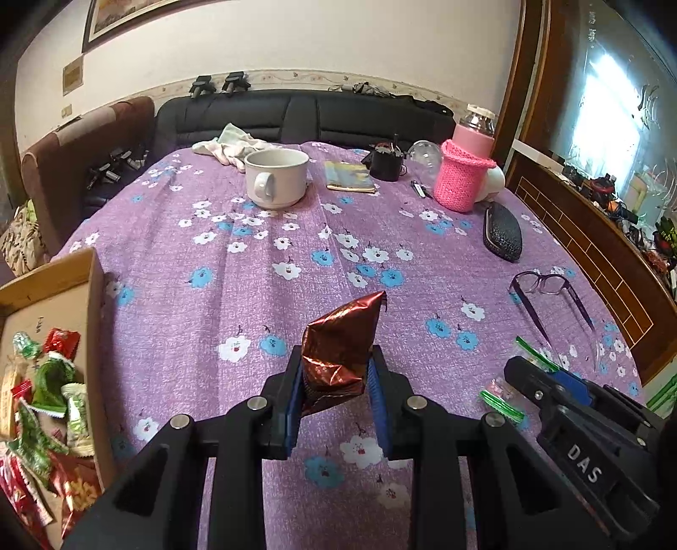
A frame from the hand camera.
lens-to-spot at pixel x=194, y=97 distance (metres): 1.03
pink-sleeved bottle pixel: x=463, y=169
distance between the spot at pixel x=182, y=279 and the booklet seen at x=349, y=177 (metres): 0.32
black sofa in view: true
